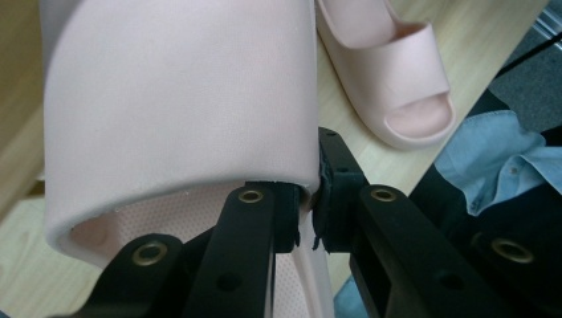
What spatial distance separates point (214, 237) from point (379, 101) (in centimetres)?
30.3

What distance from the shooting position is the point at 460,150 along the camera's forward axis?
45.0 centimetres

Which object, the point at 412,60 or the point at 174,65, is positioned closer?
the point at 174,65

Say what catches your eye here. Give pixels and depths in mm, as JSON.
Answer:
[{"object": "strap", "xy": [391, 73], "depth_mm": 309}]

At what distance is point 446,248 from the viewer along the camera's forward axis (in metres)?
0.06

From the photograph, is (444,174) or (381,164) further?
(444,174)

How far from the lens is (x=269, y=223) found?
0.07 m

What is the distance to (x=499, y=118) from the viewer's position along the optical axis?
1.492ft

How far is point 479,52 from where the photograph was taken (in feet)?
1.24

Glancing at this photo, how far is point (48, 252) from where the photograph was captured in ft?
1.15

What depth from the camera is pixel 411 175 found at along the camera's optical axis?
0.37 meters

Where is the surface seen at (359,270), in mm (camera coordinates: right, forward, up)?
(22, 80, -31)

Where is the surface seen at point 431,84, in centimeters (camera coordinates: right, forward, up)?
(16.5, 31.5, 8.3)

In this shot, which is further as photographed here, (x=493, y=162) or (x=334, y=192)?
(x=493, y=162)

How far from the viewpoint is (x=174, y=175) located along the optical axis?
81mm

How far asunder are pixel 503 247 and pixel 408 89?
0.29 meters

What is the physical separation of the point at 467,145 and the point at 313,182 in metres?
0.45

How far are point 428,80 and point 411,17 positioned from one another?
118 millimetres
